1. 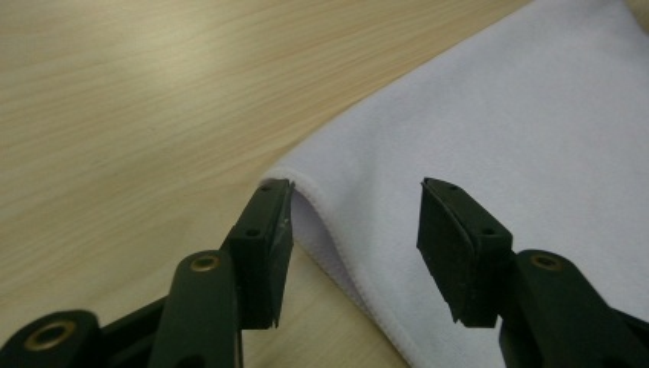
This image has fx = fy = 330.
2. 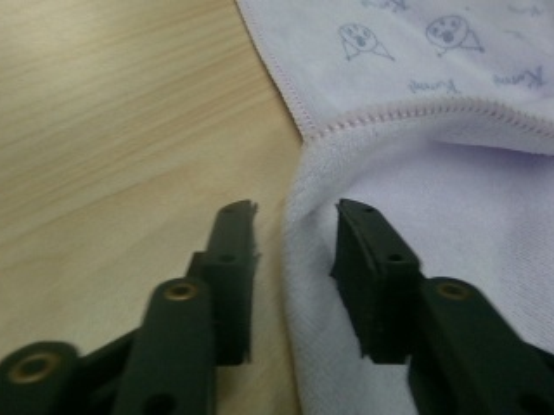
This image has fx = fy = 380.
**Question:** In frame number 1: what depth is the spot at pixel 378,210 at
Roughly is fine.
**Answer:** The depth is 0.16 m.

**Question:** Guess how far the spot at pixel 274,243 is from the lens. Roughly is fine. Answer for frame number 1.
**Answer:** Roughly 0.08 m from the viewpoint.

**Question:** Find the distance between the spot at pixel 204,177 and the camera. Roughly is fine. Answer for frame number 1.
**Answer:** Maybe 0.16 m.

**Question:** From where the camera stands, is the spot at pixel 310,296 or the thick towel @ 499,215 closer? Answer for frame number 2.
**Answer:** The spot at pixel 310,296, by the look of it.

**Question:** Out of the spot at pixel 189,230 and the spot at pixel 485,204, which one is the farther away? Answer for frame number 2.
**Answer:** The spot at pixel 485,204 is deeper.

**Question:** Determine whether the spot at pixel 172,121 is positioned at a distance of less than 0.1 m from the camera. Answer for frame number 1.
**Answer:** No

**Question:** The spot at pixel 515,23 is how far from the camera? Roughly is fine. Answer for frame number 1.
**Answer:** I'd estimate 0.26 m.

